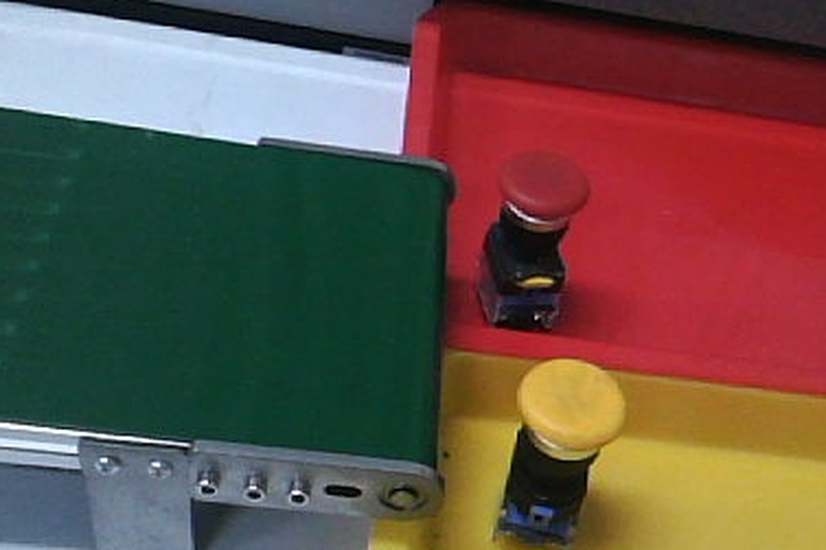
Is the yellow button at [572, 404]'s width under 1.9 centimetres? Answer yes or no.
no
Can you tell me which is farther away, the red tray at [800, 224] or the red button at [542, 180]?
the red tray
What's the distance to the yellow button at [572, 404] from the camera position, in centimeters? A rough figure will do. Write numbers in words.
thirty-six centimetres
I'm curious how wide the red button at [542, 180] is. Use centimeters. A rough figure will do. Write numbers in words.
four centimetres
